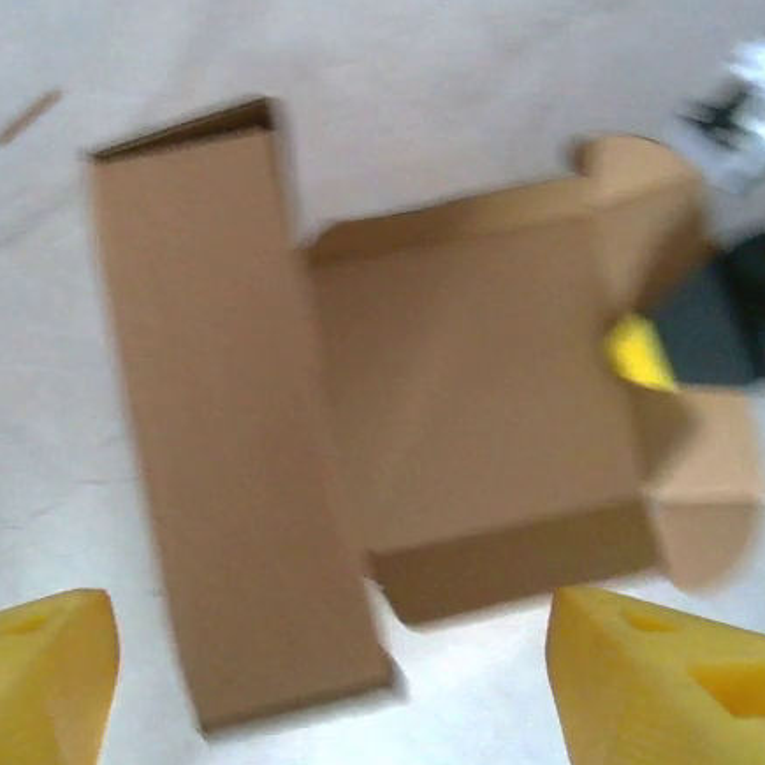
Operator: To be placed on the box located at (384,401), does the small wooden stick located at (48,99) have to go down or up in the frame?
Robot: down
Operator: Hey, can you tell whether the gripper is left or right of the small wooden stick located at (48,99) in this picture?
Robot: right
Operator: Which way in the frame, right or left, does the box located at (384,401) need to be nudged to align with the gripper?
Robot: left
